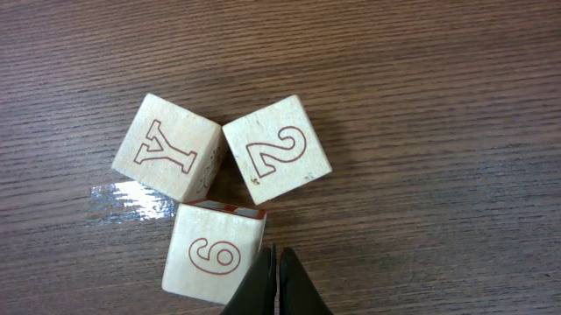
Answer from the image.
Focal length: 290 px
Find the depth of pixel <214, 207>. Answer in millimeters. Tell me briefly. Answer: Close to 103mm.
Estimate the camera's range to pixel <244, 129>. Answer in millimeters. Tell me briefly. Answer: Around 99mm.
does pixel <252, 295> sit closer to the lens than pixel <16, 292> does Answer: yes
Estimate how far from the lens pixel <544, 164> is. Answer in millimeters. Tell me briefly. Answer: About 126mm.
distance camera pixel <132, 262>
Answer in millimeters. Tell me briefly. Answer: Its depth is about 126mm.
